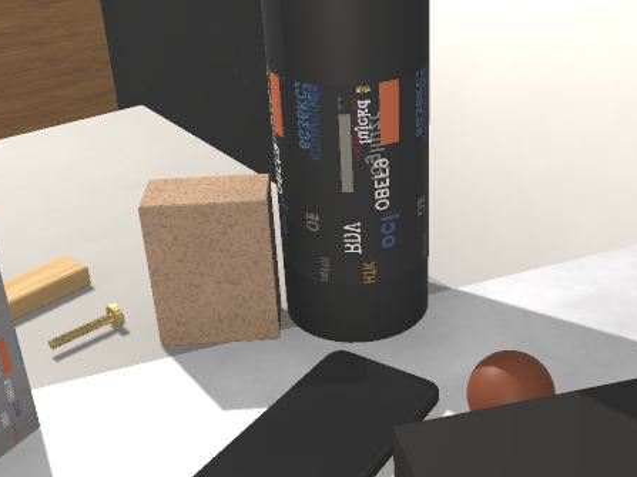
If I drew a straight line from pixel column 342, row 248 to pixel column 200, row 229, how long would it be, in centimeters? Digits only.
7.8

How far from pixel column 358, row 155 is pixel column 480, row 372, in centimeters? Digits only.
12.6

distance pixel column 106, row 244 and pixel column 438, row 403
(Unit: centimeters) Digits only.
29.1

